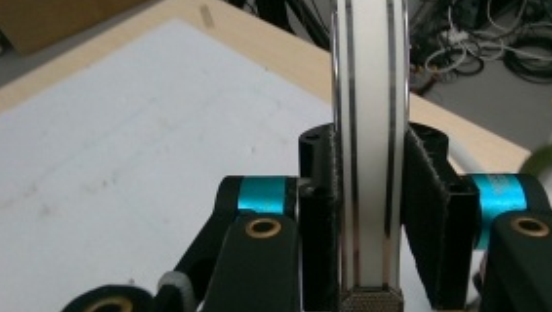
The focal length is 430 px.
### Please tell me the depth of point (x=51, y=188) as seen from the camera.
43.4 centimeters.

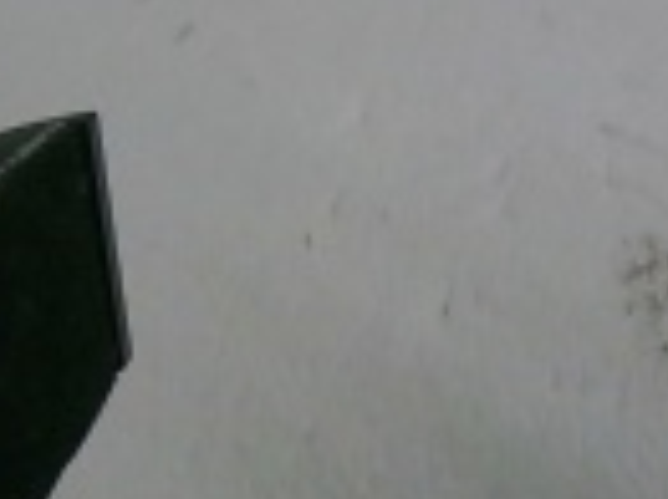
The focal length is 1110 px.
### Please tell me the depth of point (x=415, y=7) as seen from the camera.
21.0 centimeters.

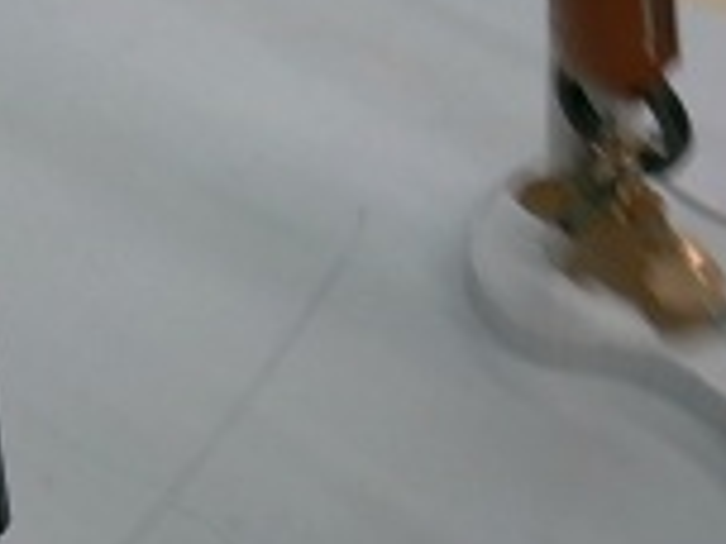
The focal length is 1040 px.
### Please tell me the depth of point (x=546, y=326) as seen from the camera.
24.8 centimeters.

